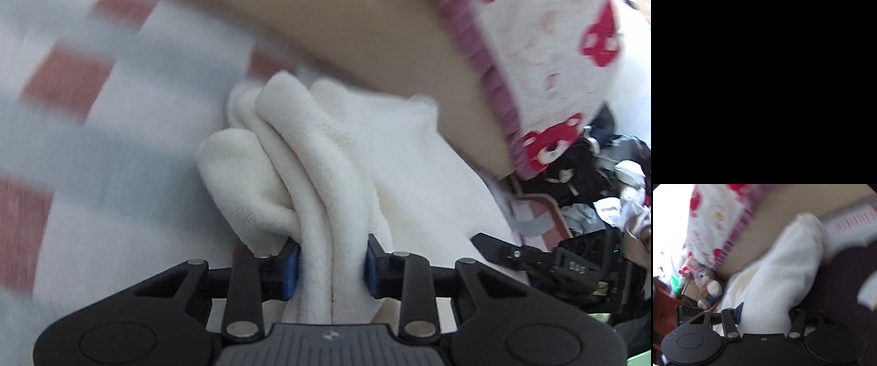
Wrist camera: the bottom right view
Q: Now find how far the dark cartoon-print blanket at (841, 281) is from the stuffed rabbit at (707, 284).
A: I'd say 33.6 inches.
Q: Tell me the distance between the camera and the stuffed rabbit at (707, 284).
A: Looks like 30.0 inches.
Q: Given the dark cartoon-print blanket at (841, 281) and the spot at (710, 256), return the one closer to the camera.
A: The nearer one is the dark cartoon-print blanket at (841, 281).
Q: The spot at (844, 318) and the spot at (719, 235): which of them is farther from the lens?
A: The spot at (719, 235), it's more distant.
